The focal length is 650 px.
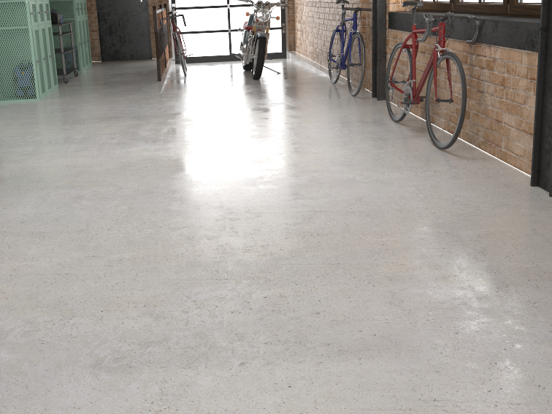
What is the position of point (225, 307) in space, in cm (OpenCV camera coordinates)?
(-19, 38, 248)

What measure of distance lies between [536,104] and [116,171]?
2680 mm

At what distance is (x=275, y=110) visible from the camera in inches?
254

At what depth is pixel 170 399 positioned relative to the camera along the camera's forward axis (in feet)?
6.37

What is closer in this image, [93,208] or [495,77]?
[93,208]

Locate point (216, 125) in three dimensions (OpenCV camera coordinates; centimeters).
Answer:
(-54, -73, 581)

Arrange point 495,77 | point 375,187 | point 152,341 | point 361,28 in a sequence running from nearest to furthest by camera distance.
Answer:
point 152,341
point 375,187
point 495,77
point 361,28

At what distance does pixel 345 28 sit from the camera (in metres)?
7.73

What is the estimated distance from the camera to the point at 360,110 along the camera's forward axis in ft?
20.7

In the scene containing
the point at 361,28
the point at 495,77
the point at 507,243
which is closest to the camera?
the point at 507,243

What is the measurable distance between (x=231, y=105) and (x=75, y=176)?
2.83 meters

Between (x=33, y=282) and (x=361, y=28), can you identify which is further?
(x=361, y=28)

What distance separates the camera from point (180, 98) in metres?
7.47

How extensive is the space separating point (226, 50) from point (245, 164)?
28.4ft

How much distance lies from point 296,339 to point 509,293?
873mm

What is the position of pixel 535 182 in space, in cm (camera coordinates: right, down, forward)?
(149, -15, 381)

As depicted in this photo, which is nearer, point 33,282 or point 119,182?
point 33,282

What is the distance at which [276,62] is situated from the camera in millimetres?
11917

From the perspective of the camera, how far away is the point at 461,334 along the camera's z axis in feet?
7.44

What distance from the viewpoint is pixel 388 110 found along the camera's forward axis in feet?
19.2

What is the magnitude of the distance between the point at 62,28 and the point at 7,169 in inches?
257

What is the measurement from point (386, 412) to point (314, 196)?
77.7 inches

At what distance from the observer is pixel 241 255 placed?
2.94m
